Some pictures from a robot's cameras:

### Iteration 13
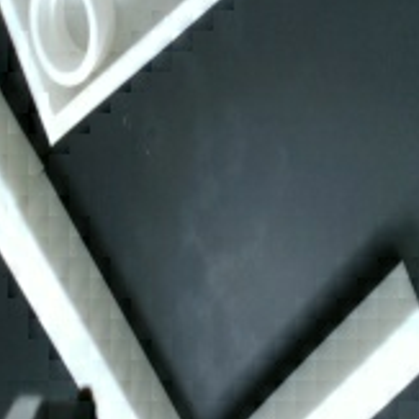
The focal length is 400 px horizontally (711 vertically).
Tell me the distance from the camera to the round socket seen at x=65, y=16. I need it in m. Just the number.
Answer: 0.218
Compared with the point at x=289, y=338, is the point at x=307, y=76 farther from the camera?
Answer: no
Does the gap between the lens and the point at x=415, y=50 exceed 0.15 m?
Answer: yes
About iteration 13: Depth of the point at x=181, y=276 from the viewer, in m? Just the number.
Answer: 0.251

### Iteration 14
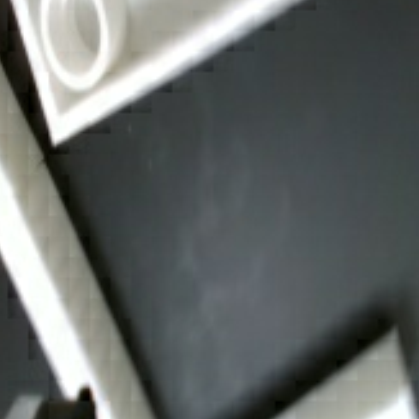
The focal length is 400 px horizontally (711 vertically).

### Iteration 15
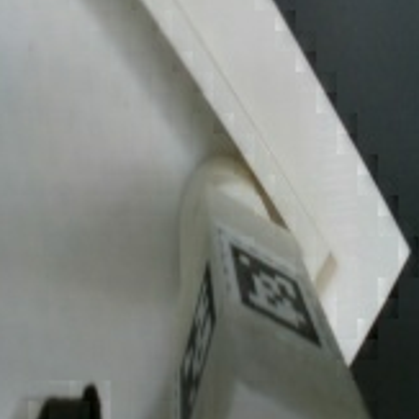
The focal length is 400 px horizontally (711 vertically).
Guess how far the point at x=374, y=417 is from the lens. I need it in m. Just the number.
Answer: 0.188
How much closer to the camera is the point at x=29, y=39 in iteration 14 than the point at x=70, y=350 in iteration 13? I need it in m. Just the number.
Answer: 0.045

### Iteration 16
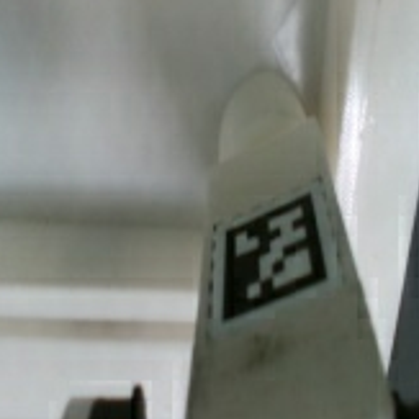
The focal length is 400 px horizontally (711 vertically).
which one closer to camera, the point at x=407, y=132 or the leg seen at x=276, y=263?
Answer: leg seen at x=276, y=263
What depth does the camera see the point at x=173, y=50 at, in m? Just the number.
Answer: 0.140
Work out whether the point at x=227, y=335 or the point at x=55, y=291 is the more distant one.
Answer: point at x=55, y=291
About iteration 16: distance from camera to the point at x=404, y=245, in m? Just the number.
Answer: 0.127
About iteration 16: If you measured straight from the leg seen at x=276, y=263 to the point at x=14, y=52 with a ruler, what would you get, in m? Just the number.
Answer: 0.104
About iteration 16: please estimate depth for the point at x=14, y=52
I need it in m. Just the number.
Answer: 0.141
